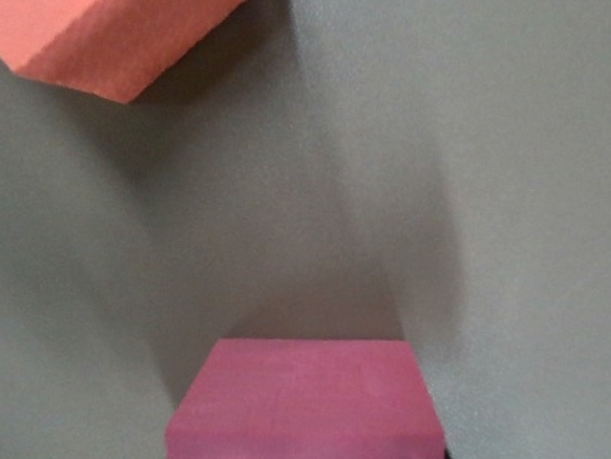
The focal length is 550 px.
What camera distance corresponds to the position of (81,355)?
0.174 metres

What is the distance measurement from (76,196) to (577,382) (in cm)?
16.7

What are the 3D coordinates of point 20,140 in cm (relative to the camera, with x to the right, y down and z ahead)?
(-8.1, -2.5, 16.6)

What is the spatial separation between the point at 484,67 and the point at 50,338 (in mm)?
154

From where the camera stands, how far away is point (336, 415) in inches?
4.82

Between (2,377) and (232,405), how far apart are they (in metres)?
0.091

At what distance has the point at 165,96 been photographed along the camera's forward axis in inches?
6.42

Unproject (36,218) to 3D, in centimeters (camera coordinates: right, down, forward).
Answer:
(-7.9, -0.3, 16.9)

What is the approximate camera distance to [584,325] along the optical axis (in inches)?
6.65

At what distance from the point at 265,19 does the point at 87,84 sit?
5.5 cm

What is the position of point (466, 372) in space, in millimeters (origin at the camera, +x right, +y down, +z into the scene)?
(52, 46, 172)

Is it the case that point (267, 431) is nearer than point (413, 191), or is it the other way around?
point (267, 431)

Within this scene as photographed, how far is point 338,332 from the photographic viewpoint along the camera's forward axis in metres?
0.171

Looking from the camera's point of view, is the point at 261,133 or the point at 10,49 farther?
the point at 261,133

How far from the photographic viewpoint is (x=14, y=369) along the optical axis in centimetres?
17.5

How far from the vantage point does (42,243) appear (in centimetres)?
16.9

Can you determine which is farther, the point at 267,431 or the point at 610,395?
the point at 610,395

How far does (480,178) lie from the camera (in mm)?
164

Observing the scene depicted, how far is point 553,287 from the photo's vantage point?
0.168 meters

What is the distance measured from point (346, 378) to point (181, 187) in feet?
0.241

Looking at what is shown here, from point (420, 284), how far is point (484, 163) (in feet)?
0.135
